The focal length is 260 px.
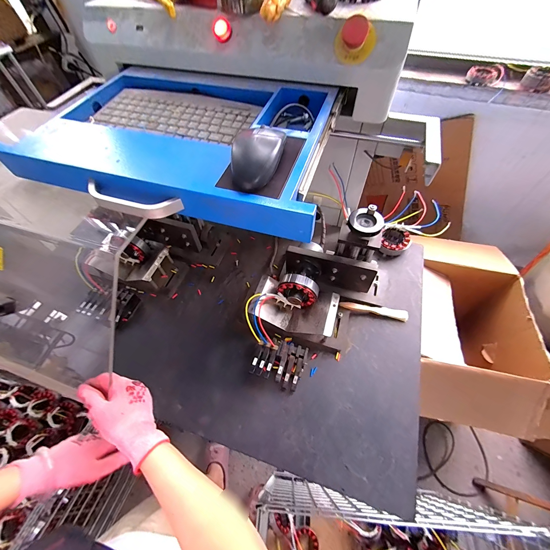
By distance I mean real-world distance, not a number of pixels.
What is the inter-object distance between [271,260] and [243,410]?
0.361 meters

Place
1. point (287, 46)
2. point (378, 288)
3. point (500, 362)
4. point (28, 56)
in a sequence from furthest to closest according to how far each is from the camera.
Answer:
point (28, 56) → point (500, 362) → point (378, 288) → point (287, 46)

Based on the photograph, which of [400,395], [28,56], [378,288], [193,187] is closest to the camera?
[193,187]

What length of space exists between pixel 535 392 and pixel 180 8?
1.285 metres

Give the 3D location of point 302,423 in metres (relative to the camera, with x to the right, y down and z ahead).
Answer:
(0.052, 0.284, 0.496)

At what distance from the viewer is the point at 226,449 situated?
1.109 m

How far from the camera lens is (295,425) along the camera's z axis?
495mm

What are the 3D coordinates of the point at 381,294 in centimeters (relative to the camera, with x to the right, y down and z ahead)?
(25.5, 4.8, 62.4)

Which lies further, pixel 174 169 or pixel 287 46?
pixel 287 46

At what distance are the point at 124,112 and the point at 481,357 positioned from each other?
1404mm

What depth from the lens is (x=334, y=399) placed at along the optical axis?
51.5 cm

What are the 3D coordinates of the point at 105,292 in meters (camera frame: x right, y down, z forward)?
(-0.420, 0.043, 0.644)

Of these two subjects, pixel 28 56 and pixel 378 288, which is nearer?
pixel 378 288

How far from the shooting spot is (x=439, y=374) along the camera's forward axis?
823mm

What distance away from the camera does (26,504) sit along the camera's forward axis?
74.4 centimetres

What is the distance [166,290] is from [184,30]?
51.5 centimetres

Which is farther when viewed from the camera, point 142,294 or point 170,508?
point 142,294

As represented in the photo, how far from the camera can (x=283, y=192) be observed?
0.300 meters

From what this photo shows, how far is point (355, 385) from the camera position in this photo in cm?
52.6

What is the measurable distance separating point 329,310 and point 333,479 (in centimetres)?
29.7

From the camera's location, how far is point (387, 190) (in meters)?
1.321

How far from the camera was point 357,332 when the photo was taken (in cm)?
58.6

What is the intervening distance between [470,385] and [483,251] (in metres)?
0.551
